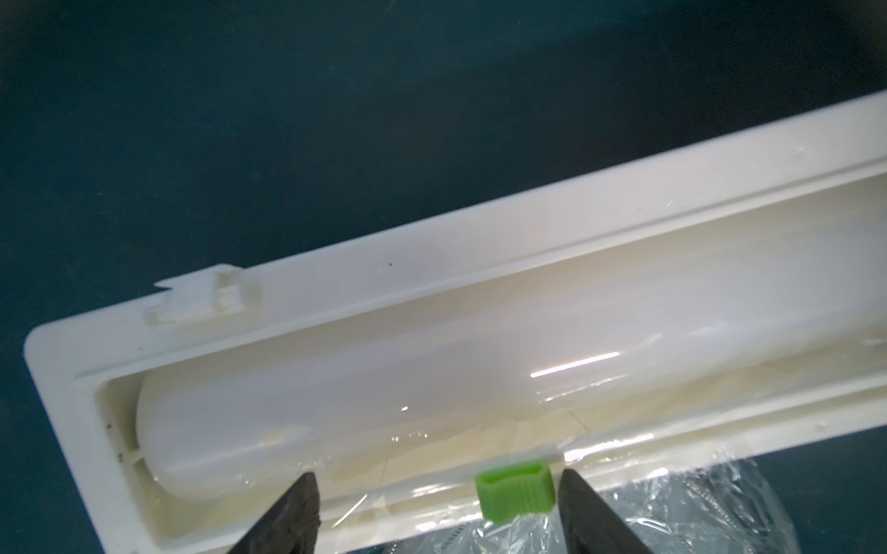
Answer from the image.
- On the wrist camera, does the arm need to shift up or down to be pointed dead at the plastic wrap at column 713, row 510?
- down
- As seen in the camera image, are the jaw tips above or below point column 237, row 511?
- above
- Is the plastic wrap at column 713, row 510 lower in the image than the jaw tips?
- yes
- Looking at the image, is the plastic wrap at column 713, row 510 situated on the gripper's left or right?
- right
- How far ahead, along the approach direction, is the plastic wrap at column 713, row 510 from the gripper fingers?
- 4.1 centimeters
